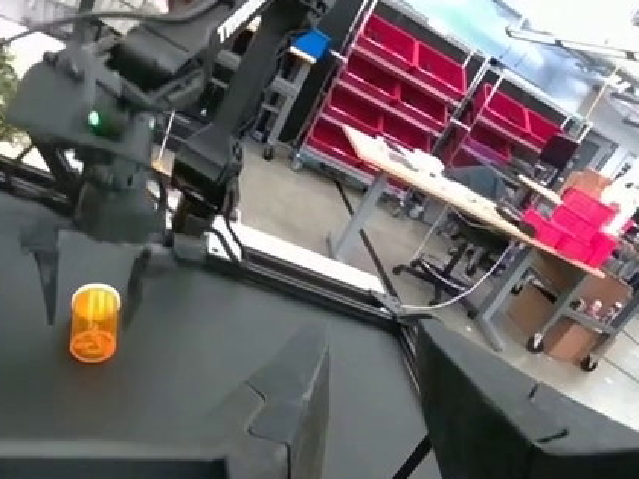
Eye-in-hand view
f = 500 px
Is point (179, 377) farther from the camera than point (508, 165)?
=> nope
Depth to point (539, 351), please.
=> about 3.40 m
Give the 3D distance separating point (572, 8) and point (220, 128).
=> about 5.18 m
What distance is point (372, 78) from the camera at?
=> about 4.33 m
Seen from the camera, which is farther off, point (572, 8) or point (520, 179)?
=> point (572, 8)
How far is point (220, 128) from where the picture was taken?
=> about 0.63 m
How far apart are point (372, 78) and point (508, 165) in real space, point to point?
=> about 1.54 m
